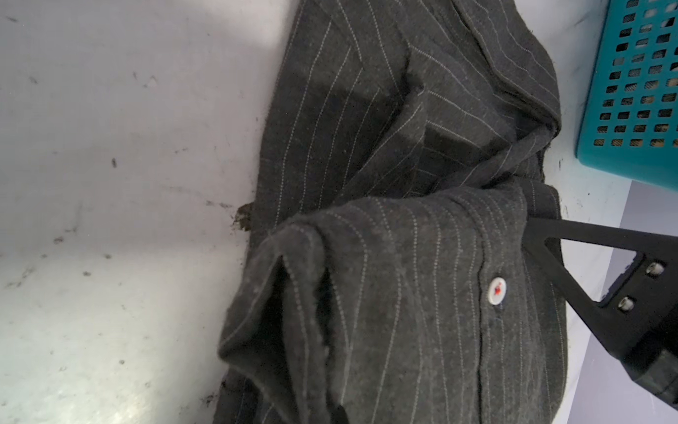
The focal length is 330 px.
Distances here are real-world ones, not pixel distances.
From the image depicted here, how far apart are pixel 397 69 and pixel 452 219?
6.5 cm

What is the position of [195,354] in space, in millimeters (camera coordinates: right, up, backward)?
(-58, -54, -127)

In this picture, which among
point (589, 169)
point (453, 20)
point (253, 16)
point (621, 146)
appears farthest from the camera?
point (589, 169)

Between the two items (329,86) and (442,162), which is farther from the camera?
(442,162)

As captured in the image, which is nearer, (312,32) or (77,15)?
(77,15)

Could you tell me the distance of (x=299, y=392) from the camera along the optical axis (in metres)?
0.072

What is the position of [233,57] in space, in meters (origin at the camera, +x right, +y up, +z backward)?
(-0.038, 0.050, -0.120)

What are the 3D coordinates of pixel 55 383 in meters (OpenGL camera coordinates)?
(-0.091, -0.051, -0.099)

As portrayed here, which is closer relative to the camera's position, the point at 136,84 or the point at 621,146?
the point at 136,84

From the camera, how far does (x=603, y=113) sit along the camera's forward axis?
321 mm

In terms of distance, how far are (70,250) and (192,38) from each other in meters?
0.073

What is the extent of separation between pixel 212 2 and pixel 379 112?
0.071m

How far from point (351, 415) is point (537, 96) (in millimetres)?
202

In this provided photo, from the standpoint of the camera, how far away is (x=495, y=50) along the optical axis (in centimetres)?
18.5

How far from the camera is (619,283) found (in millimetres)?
187

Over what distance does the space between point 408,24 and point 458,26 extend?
3.8cm

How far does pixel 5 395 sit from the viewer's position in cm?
9.1

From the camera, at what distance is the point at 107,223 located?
102 millimetres

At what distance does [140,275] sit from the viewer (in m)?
0.110

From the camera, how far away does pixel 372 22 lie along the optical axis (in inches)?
5.41

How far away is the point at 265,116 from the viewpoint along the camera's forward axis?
0.130 m

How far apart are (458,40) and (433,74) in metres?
0.031

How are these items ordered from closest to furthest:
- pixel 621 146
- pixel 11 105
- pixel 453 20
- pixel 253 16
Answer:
pixel 11 105 < pixel 253 16 < pixel 453 20 < pixel 621 146
